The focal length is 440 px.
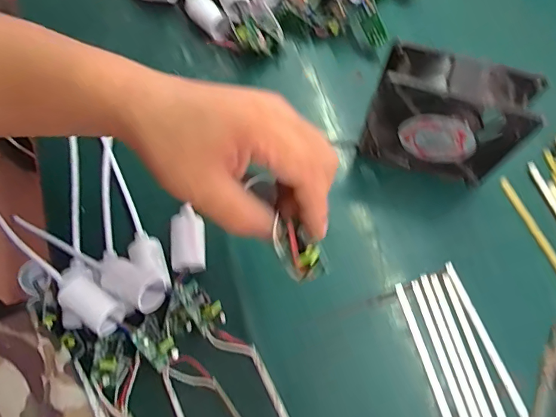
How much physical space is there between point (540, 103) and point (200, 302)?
1.784 feet

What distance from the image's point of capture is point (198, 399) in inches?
13.74

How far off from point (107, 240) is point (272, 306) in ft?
0.508

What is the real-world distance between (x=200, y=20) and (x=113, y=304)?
0.307 m

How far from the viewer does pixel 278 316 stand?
0.382 m

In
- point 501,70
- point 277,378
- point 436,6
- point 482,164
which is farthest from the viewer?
point 436,6

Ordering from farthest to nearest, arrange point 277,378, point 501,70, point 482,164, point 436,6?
point 436,6 > point 482,164 > point 277,378 > point 501,70

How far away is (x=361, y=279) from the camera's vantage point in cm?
38.6

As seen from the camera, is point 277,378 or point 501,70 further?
point 277,378

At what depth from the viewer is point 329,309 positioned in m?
0.379

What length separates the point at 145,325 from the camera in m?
0.345

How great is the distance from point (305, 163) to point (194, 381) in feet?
0.689

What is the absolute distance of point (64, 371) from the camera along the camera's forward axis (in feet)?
1.065

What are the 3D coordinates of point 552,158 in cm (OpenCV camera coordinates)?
(26.5, -4.8, 42.4)

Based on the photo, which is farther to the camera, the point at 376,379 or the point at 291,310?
the point at 291,310

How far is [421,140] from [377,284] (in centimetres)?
12.9

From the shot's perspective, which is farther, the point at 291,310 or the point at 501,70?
the point at 291,310

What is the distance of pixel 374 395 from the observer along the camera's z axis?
0.336m

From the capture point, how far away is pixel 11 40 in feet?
0.949

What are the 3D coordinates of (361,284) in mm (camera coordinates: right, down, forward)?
(73, 66, 385)

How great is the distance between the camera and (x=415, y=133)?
14.55 inches

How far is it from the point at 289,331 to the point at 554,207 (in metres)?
0.274

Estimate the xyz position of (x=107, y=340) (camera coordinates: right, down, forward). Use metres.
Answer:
(-0.132, 0.102, 0.340)
